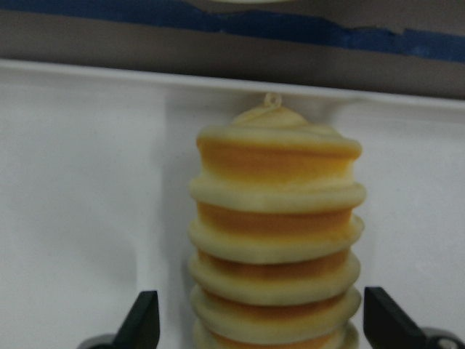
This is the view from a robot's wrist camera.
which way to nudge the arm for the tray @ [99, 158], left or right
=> left
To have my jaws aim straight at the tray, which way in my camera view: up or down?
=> up
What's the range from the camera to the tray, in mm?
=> 142
